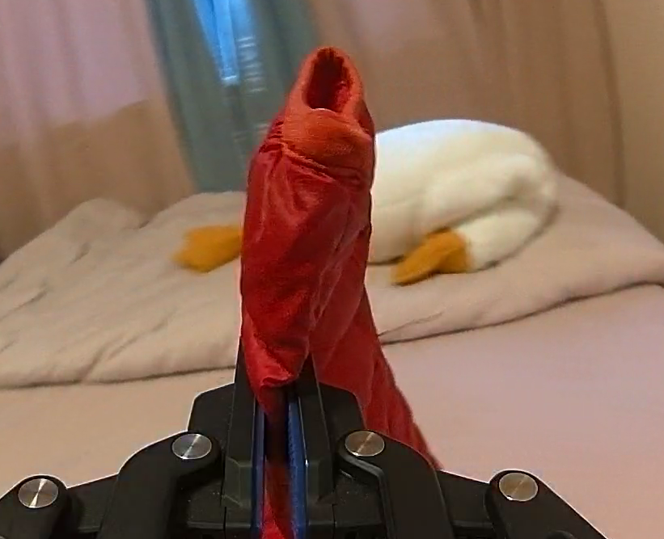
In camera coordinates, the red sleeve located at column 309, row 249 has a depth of 8.7 centimetres.
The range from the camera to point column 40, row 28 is 121.7 centimetres.
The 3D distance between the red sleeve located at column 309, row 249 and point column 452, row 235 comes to 72.9 centimetres.
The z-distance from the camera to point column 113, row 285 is 102.6 centimetres.
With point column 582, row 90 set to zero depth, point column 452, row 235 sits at -50.7 centimetres.
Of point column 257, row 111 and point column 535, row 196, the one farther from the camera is point column 257, row 111.
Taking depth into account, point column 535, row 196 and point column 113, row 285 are 87.2 centimetres apart.
